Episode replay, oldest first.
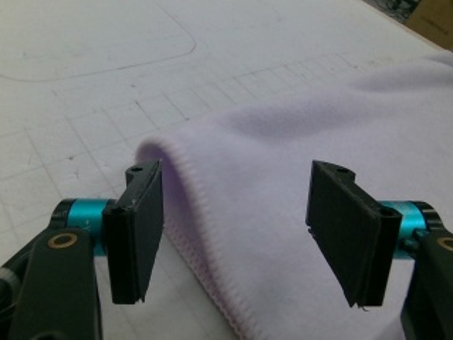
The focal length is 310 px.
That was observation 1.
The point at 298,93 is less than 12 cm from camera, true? no
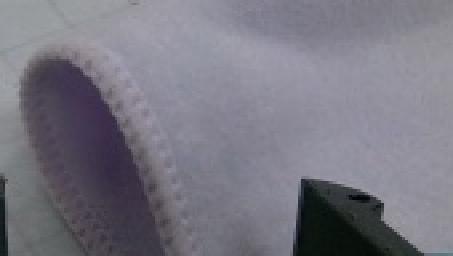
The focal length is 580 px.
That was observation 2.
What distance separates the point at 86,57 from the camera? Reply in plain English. 8.7 cm or so.
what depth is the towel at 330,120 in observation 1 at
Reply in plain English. Looks like 21.5 cm.
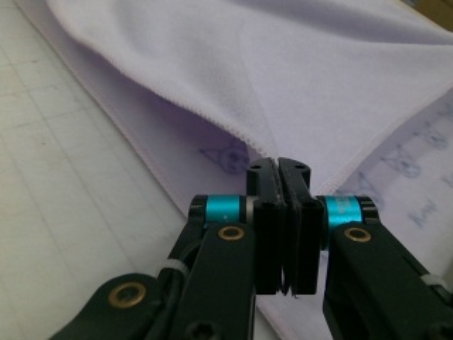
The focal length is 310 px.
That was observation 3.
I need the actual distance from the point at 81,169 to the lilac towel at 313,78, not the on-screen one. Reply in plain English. My estimate is 15.9 cm.
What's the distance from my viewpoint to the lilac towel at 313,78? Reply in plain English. About 21.4 cm.
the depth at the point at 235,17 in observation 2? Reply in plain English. Looks like 13.1 cm.
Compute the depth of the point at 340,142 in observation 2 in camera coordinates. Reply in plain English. It's roughly 13.1 cm from the lens.
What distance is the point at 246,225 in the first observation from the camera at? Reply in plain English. About 13.4 cm from the camera.
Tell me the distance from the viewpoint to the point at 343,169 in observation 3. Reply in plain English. About 16.7 cm from the camera.
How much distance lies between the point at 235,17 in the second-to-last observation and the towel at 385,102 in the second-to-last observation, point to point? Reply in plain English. Somewhere around 4.2 cm.
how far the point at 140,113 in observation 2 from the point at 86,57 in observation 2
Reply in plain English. About 1.2 cm, straight-line.
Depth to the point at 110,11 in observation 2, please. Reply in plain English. 15.2 cm from the camera.
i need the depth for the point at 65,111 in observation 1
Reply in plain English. 15.4 cm, roughly.
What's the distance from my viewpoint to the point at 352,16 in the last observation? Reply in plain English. Around 26.0 cm.
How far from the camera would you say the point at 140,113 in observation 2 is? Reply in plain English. It's about 8.5 cm away.
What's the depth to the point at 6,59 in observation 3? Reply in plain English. It's 18.3 cm away.
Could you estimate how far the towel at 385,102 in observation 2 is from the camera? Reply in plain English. The camera is 14.8 cm from the towel at 385,102 in observation 2.
